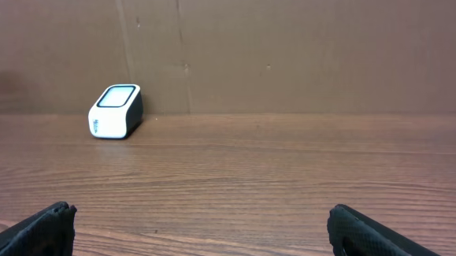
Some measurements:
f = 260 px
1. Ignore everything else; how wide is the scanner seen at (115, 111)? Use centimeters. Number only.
11.7
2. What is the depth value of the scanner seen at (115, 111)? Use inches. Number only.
21.2
